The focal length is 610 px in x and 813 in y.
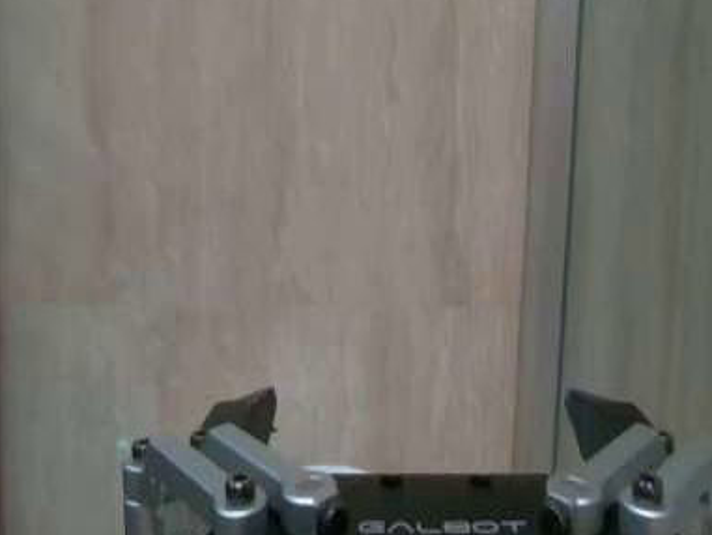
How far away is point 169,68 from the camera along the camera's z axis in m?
0.62

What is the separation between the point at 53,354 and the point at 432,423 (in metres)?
0.41

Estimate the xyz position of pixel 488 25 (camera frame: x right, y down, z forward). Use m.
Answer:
(0.149, -0.201, 0.649)

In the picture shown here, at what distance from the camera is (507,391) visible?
712 millimetres

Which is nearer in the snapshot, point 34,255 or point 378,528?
point 378,528

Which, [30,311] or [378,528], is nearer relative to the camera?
[378,528]

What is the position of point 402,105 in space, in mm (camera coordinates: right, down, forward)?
(53, -133, 650)

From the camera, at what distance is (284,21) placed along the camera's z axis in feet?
2.05

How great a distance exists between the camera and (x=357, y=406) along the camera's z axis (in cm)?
69.2

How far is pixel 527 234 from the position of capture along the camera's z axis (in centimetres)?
68.3

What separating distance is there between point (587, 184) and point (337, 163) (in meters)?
0.28

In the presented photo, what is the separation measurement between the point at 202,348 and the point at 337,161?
20.8cm

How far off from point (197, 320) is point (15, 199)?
0.653ft

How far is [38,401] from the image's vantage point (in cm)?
65.5

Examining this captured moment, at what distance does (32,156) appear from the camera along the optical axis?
0.62 metres

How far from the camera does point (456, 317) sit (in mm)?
691

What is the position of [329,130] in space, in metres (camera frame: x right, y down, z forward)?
(-0.026, -0.111, 0.646)

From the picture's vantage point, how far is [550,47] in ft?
2.10

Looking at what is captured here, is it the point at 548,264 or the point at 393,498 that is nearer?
the point at 393,498

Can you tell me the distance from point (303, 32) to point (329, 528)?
55.1 cm

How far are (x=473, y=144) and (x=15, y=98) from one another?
47.2cm
